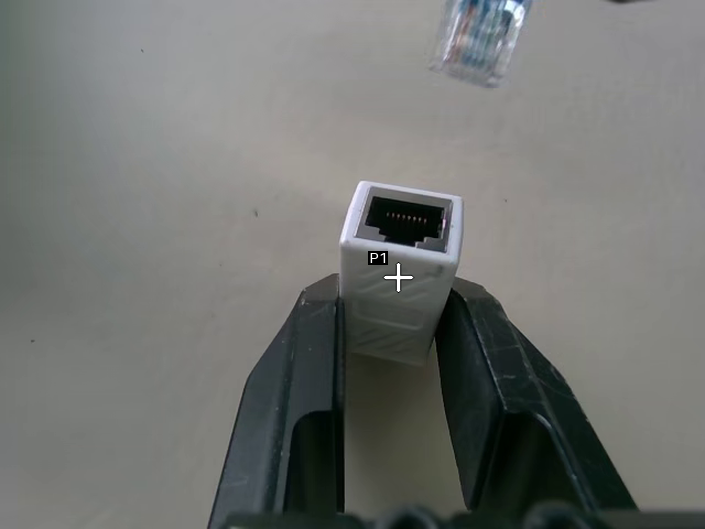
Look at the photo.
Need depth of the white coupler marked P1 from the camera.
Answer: approximately 79 millimeters
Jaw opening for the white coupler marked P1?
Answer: approximately 20 millimeters
